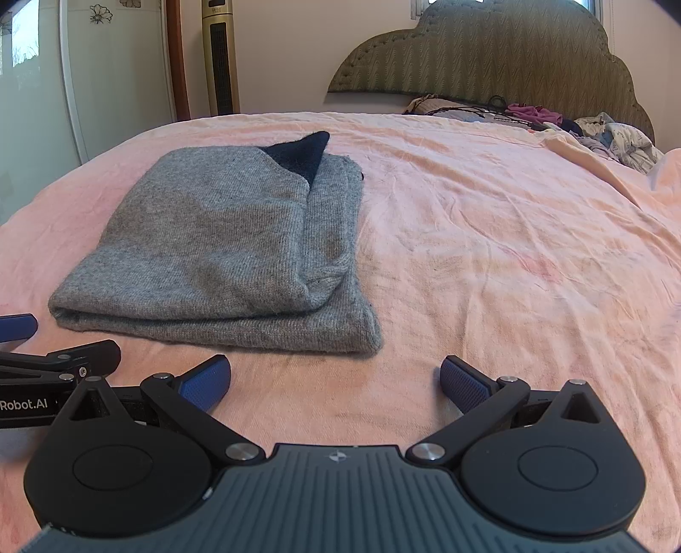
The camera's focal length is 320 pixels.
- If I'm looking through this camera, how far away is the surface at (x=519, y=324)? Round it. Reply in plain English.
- Estimated at 16 cm.
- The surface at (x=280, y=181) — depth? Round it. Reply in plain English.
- Looks like 24 cm.
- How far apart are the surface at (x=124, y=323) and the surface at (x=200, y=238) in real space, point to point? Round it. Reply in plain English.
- They're about 7 cm apart.
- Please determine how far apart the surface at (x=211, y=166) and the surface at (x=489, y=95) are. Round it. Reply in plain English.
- They're about 144 cm apart.
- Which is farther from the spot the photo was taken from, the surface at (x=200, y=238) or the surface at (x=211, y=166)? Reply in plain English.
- My answer is the surface at (x=211, y=166).
